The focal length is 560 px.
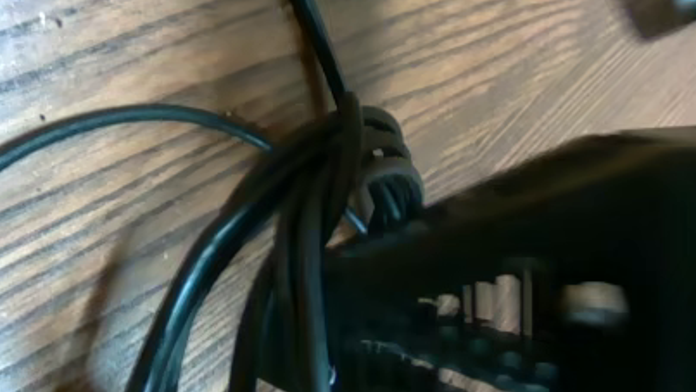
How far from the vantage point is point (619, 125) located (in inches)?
14.93

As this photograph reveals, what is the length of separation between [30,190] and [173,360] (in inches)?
1.73

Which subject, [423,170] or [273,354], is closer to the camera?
[273,354]

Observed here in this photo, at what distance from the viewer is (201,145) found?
136 mm

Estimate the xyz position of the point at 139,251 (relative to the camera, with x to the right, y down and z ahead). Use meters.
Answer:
(-0.048, 0.013, 0.127)

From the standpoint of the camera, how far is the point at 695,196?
7.4 cm

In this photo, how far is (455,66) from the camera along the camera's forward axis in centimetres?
21.6

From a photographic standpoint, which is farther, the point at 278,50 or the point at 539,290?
the point at 278,50

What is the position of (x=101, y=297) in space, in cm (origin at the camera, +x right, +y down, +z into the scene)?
(-5.5, 2.3, 12.1)

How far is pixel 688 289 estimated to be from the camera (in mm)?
75

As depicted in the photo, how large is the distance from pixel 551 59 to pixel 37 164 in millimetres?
243

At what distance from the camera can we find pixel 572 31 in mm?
294

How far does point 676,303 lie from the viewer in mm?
76

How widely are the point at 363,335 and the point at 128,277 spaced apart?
2.28 inches

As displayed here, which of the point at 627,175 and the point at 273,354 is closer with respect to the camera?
the point at 627,175

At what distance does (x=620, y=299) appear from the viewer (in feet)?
0.264
